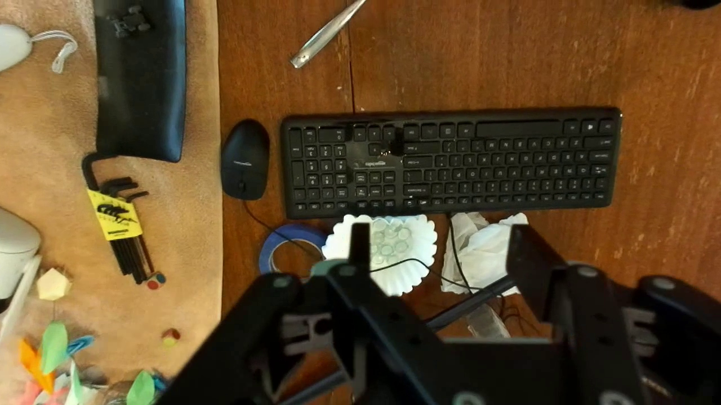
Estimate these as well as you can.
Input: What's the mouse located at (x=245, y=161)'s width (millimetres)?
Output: 61 mm
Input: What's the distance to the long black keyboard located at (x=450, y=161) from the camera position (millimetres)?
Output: 549 mm
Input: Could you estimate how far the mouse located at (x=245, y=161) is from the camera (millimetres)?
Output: 530 mm
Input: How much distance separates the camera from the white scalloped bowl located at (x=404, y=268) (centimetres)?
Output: 57.3 cm
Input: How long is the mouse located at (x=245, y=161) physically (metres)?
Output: 0.106 m
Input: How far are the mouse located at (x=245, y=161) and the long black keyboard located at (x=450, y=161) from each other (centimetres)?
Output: 26.8 cm
